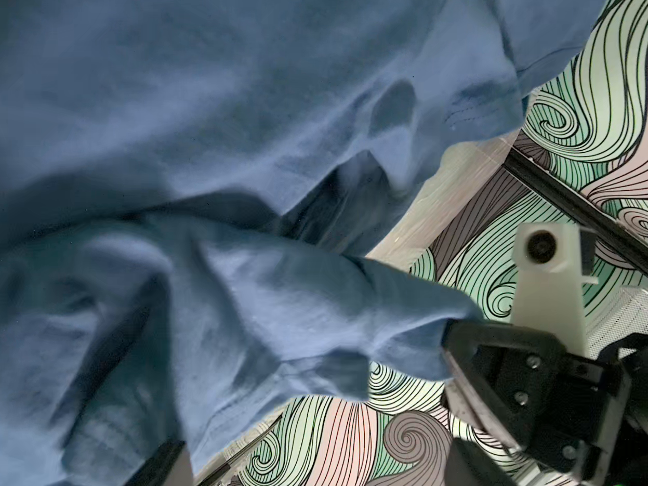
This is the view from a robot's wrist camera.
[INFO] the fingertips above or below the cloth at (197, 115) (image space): below
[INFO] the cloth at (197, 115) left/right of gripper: left
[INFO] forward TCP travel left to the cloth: 18 mm
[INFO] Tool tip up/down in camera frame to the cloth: up
